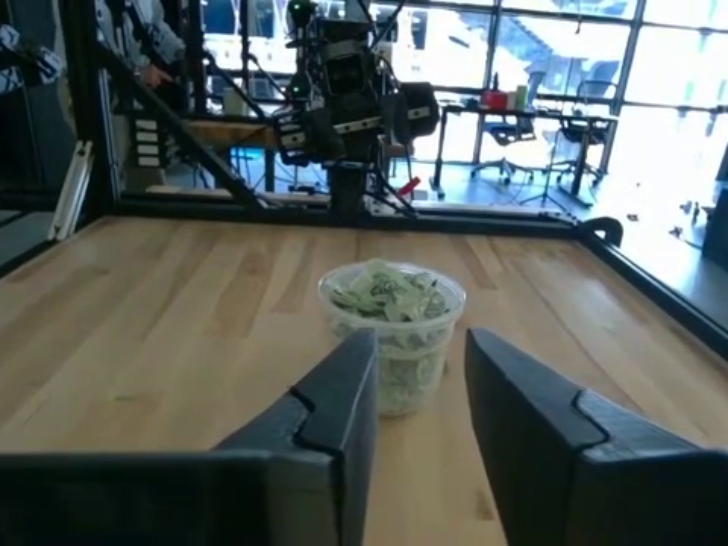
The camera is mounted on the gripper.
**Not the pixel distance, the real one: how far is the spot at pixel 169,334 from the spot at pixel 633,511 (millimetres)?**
About 445 mm.

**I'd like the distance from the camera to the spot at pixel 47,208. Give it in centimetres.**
About 74.5 cm.

